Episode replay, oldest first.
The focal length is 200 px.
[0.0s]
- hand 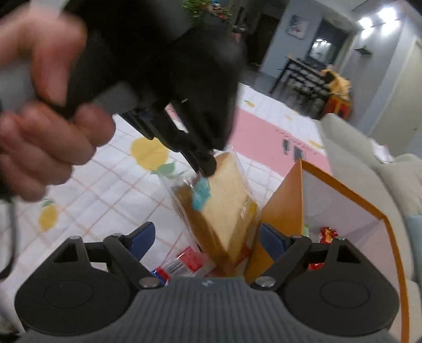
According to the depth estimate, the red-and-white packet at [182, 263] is 8.0 inches from the camera.
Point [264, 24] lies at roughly 153.0 inches from the camera.
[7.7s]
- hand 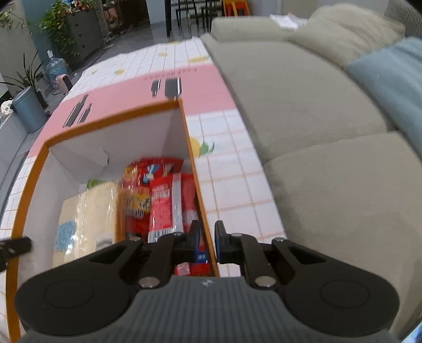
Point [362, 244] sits 7.8 inches from the camera.
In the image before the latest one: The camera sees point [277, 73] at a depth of 164.0 inches.
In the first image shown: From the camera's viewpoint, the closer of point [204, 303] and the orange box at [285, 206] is point [204, 303].
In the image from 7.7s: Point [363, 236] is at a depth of 8.0 inches.
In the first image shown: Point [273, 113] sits 28.9 inches from the camera.
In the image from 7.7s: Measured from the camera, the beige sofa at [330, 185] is 10.2 inches away.
